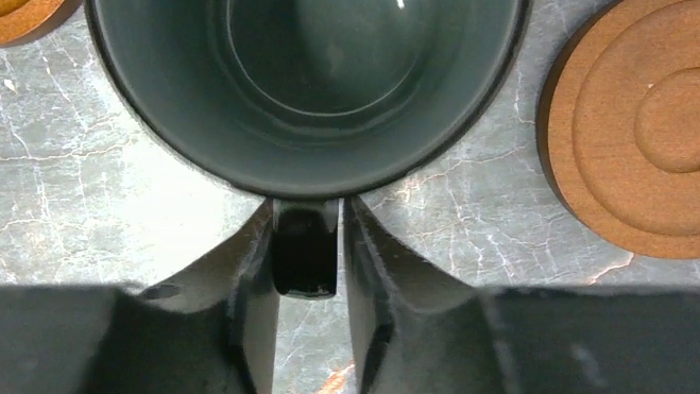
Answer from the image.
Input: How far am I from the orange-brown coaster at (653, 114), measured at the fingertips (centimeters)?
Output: 14 centimeters.
